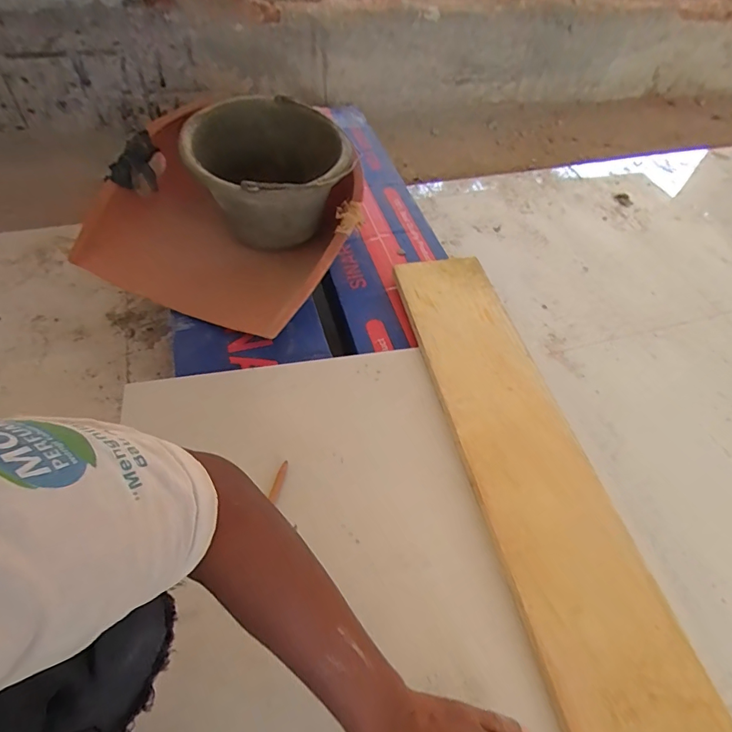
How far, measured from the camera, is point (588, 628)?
43.5 centimetres

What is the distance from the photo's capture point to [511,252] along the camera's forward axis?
1.02 meters

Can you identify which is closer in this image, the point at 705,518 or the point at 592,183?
the point at 705,518

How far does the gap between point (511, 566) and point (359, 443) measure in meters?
0.22

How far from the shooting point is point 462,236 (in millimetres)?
1036

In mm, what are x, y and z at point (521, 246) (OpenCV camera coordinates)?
(369, -285, 1039)

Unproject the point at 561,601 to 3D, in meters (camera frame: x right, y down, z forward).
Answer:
(0.200, 0.241, 0.447)

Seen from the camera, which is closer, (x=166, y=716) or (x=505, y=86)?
(x=166, y=716)

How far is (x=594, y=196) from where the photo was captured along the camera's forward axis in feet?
3.84

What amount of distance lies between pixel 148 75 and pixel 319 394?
3.486ft

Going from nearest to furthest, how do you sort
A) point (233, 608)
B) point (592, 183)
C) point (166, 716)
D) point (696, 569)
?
point (233, 608) → point (166, 716) → point (696, 569) → point (592, 183)

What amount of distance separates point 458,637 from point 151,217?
2.457 feet

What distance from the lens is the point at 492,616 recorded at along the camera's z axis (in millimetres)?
439

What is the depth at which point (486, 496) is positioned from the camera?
1.666ft

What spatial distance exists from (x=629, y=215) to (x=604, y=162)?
27.0 cm

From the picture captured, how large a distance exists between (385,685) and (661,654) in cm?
29.8

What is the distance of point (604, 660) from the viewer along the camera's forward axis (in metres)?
0.42

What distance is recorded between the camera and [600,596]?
450 millimetres

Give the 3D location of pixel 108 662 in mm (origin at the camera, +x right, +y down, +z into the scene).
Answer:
(-153, 176, 259)

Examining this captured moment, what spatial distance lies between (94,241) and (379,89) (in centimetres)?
94.5

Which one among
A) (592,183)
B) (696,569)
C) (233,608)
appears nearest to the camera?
(233,608)

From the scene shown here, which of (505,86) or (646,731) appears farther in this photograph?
(505,86)

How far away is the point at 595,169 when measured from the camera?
126.5 centimetres
